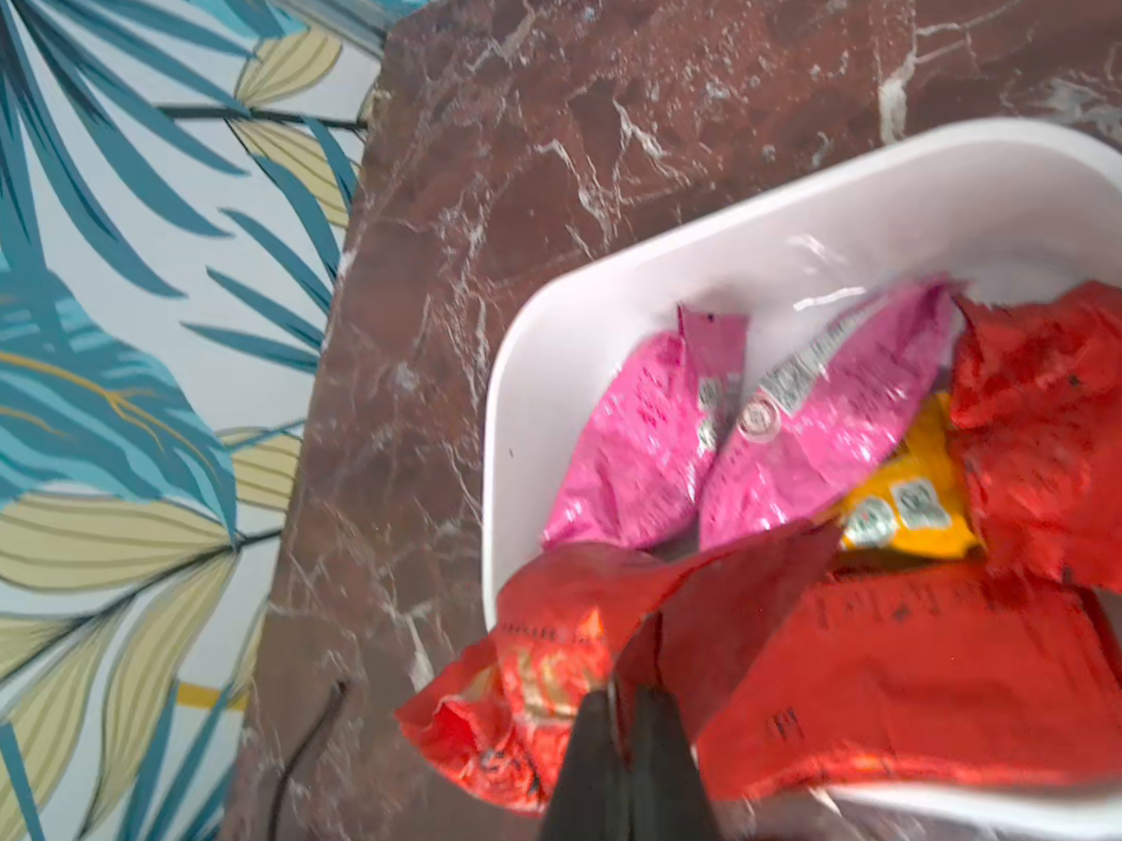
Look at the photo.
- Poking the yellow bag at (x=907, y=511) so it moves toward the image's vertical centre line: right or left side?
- Right
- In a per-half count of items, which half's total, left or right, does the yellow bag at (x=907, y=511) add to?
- Right
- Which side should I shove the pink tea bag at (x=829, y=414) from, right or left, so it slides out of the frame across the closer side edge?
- Left
